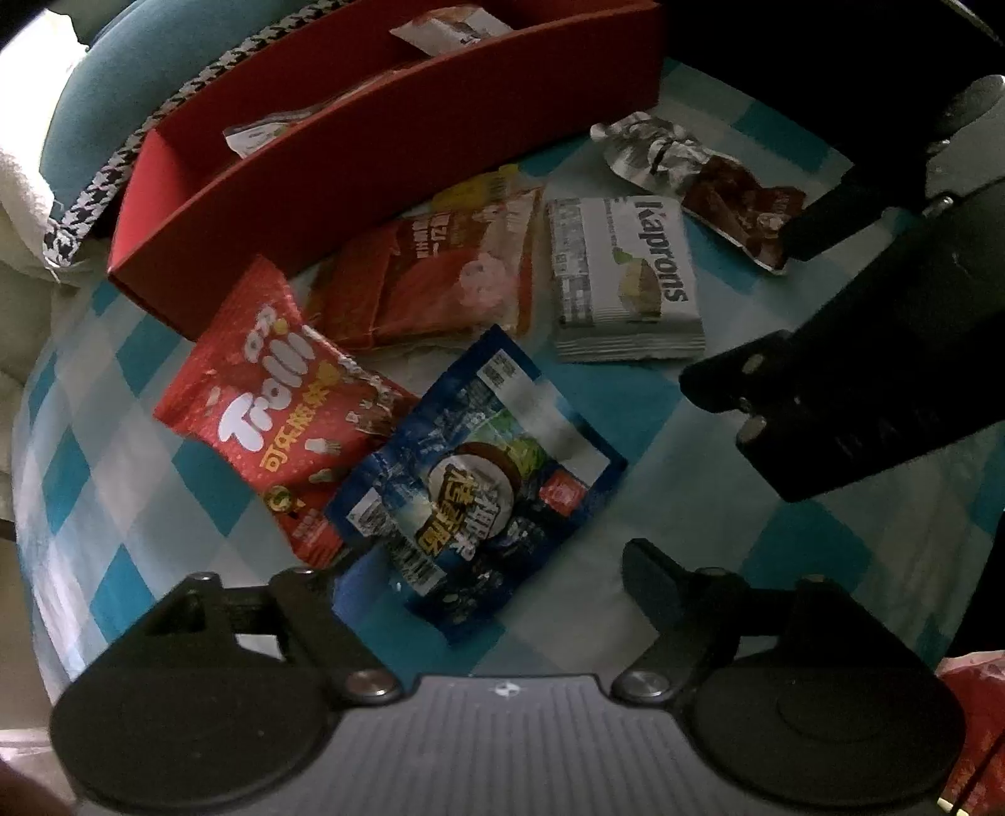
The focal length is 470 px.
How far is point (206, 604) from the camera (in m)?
0.07
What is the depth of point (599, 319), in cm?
16.0
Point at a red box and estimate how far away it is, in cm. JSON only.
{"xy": [577, 63], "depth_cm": 16.2}
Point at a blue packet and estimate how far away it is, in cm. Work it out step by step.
Pixel: (494, 471)
Edge pixels: (404, 418), (547, 560)
Size in the image = √((547 - 404)² + (560 - 418)²) = 202 px
Real size ≈ 6.7 cm
Distance from the camera = focal length × real size / size in the image = 470 × 6.7 / 202 = 15.6 cm
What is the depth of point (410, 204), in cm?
20.2
